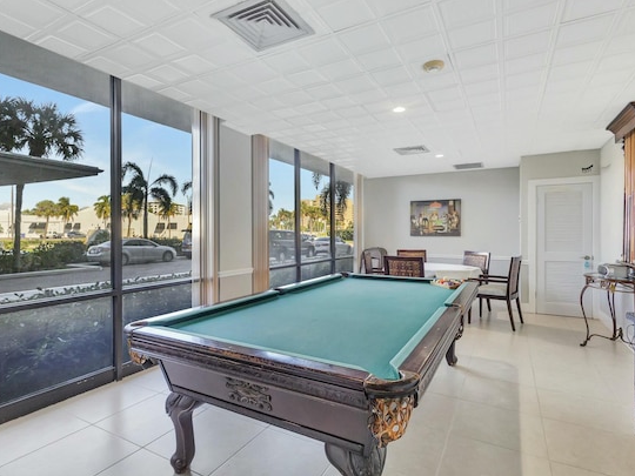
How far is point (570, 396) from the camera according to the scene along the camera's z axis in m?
2.79

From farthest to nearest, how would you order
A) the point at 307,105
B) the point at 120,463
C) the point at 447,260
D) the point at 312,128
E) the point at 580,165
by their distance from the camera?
the point at 447,260 > the point at 580,165 > the point at 312,128 > the point at 307,105 > the point at 120,463

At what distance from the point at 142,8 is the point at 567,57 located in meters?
2.89

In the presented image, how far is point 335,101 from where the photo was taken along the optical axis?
3.42 meters

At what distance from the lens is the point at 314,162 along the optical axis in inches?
251

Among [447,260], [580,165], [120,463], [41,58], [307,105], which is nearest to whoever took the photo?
[120,463]

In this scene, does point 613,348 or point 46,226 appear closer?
point 46,226

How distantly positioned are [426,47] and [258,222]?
9.43 feet

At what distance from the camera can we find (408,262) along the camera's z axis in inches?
191

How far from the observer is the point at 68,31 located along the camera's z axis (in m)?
2.17

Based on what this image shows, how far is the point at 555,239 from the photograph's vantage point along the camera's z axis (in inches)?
217

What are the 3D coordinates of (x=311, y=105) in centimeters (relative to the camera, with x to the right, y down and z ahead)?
(-7, -138, 353)

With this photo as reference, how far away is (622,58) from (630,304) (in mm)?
2970

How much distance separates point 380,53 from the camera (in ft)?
8.17

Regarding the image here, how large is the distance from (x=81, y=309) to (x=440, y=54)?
3.59 meters

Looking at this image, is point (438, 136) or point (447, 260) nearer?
point (438, 136)

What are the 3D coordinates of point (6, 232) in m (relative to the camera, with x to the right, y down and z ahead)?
(-2.28, -0.04, 2.45)

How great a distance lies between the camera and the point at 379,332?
1.80 metres

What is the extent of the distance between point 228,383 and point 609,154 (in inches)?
225

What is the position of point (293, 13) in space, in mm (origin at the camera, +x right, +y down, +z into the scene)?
(-146, -1349, 2043)

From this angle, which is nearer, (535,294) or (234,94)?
(234,94)

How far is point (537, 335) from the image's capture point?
4.44 m

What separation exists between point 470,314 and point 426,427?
142 inches
